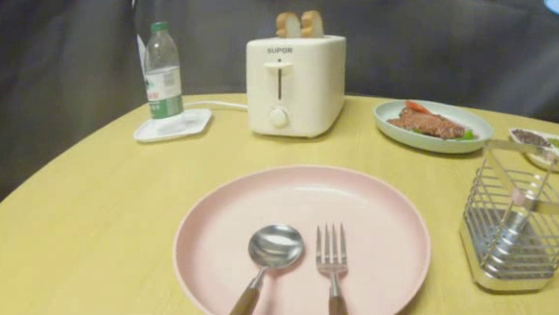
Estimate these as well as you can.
[INFO] the plastic bottle at <161, 71> depth value: 49.6 cm
[INFO] the pink plate at <374, 217> depth value: 27.8 cm
[INFO] the cream toaster at <295, 85> depth value: 43.5 cm
